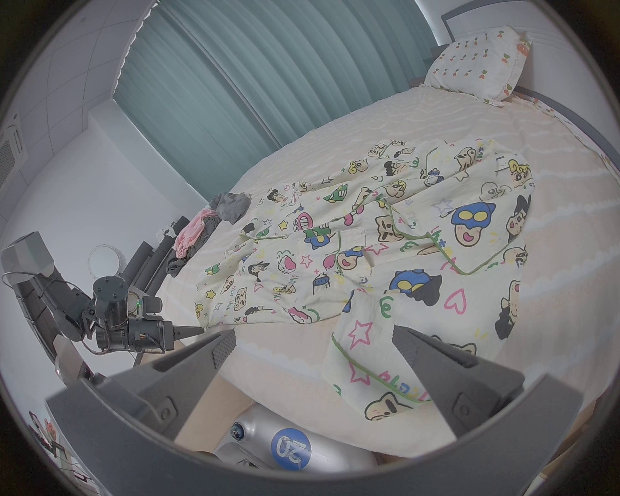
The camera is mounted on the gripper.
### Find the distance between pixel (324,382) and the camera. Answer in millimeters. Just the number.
139

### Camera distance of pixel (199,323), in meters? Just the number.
0.306

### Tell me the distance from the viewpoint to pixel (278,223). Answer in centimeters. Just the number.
35.9

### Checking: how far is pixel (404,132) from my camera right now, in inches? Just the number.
14.0

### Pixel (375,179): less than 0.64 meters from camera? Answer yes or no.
yes

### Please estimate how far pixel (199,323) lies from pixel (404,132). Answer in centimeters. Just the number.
68.6

